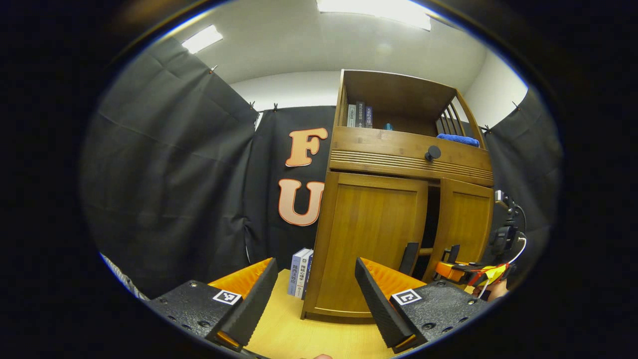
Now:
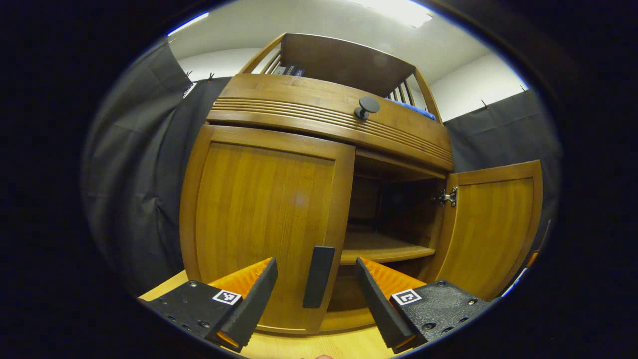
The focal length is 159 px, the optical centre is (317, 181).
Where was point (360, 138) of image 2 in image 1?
[430, 176]
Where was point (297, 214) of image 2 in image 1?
[396, 226]
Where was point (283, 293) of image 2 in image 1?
hidden
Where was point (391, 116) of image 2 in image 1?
[447, 154]
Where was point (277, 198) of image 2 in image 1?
[385, 218]
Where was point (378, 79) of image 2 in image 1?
[429, 106]
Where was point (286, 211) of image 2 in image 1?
[390, 225]
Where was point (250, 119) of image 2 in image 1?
[362, 168]
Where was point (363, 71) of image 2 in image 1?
[416, 97]
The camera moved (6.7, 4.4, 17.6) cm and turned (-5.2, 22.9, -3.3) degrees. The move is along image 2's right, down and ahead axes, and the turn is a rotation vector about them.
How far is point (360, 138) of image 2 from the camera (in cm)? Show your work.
In image 1: (430, 176)
Lens distortion: too large to triangulate
Estimated depth ≈ 25.9 cm
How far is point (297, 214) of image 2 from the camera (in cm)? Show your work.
In image 1: (396, 226)
Lens distortion: too large to triangulate
Estimated depth ≈ 23.4 cm
